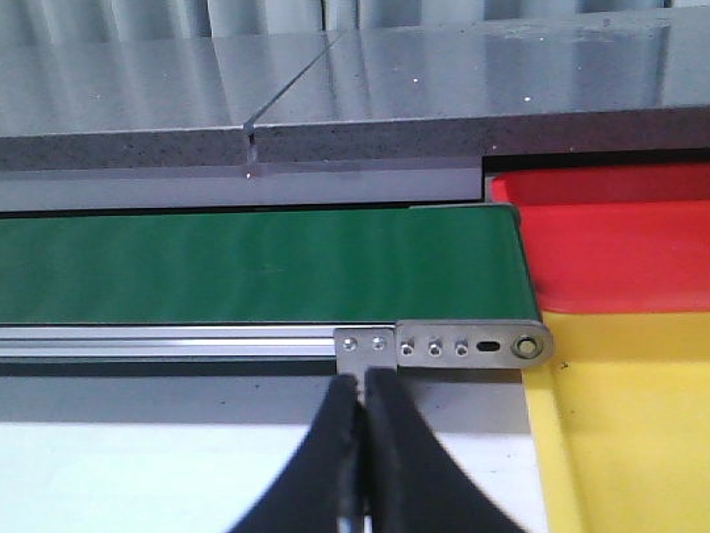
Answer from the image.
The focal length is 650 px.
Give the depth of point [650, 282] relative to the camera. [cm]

The estimated depth of point [650, 282] from the camera is 48.6 centimetres.

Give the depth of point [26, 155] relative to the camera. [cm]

The estimated depth of point [26, 155] from the camera is 66.2 centimetres.

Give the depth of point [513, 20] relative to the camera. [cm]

The estimated depth of point [513, 20] from the camera is 111.3 centimetres.

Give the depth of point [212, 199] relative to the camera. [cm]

The estimated depth of point [212, 199] from the camera is 67.5 centimetres.

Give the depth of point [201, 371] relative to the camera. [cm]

The estimated depth of point [201, 371] from the camera is 44.0 centimetres.

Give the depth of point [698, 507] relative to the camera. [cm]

The estimated depth of point [698, 507] from the camera is 30.8 centimetres.

